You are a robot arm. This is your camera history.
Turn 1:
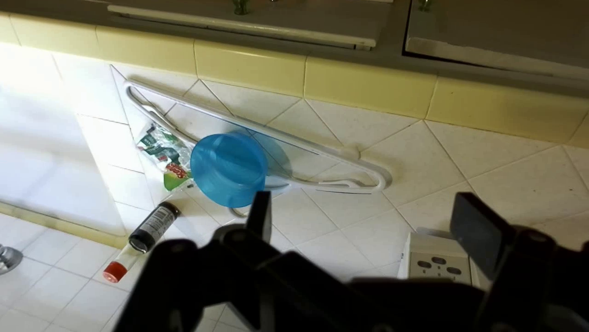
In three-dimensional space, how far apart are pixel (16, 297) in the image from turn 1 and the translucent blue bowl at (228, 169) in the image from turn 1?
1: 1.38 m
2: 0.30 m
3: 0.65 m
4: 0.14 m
3: 0.65 m
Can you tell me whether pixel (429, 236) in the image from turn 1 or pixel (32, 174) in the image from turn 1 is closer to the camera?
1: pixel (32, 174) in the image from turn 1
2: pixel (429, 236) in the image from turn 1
2: pixel (429, 236) in the image from turn 1
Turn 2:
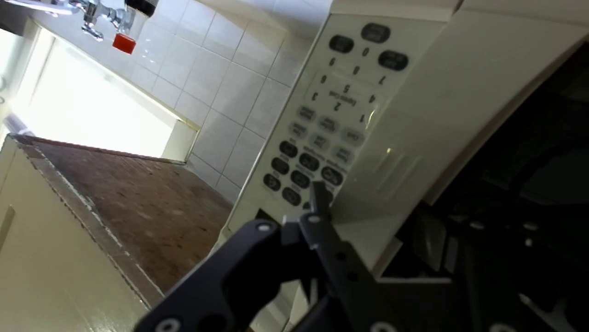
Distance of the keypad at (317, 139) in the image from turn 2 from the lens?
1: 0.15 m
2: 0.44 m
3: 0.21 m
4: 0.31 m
3: 0.21 m
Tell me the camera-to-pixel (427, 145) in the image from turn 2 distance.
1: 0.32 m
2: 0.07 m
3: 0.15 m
3: 0.15 m
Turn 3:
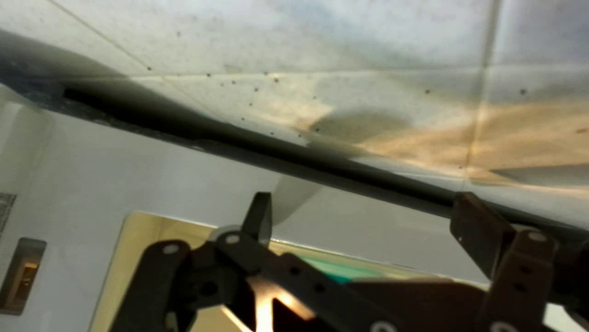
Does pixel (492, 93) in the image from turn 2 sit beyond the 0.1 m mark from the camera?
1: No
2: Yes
2: Yes
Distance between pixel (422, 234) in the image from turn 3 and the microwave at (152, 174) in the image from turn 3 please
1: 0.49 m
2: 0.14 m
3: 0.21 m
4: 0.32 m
2: 0.14 m
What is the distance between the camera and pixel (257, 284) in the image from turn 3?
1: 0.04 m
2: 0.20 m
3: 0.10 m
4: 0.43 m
3: 0.10 m
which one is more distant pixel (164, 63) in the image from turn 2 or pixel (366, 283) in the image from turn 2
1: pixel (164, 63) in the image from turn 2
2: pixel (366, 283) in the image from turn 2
1: pixel (164, 63) in the image from turn 2
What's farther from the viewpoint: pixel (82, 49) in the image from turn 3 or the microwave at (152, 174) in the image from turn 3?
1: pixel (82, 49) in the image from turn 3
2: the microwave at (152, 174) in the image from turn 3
2: the microwave at (152, 174) in the image from turn 3
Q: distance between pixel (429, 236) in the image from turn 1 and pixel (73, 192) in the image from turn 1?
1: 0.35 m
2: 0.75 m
2: 0.75 m
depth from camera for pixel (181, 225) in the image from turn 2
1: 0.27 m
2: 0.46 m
2: 0.46 m
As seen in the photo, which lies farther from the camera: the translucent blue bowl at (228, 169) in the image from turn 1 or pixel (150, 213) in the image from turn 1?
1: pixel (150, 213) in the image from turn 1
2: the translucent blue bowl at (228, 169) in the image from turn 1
1: pixel (150, 213) in the image from turn 1
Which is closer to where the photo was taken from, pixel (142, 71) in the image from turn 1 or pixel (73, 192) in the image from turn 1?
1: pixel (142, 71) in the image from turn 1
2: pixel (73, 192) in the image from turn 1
1: pixel (142, 71) in the image from turn 1
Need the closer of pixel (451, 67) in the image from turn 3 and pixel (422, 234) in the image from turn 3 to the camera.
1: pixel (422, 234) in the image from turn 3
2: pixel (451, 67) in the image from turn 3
2: pixel (451, 67) in the image from turn 3
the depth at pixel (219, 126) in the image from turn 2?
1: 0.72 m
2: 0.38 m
1: 0.72 m
